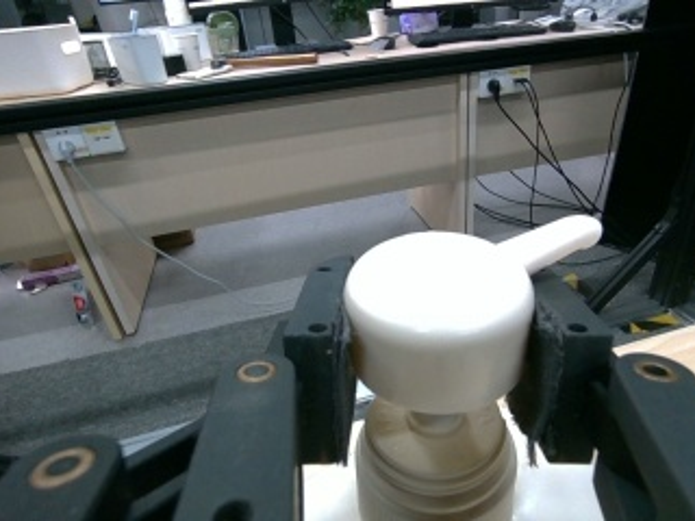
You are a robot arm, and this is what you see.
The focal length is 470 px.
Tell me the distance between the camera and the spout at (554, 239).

I'd estimate 0.3 feet.

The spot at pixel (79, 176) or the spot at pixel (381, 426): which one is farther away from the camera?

The spot at pixel (79, 176).

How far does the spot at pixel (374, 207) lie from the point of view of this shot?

The depth is 7.5 feet.

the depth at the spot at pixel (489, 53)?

About 2.9 feet.

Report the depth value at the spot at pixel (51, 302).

It's about 6.0 feet away.

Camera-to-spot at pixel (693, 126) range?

Its depth is about 3.6 feet.

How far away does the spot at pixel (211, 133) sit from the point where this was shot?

Roughly 4.4 feet from the viewpoint.

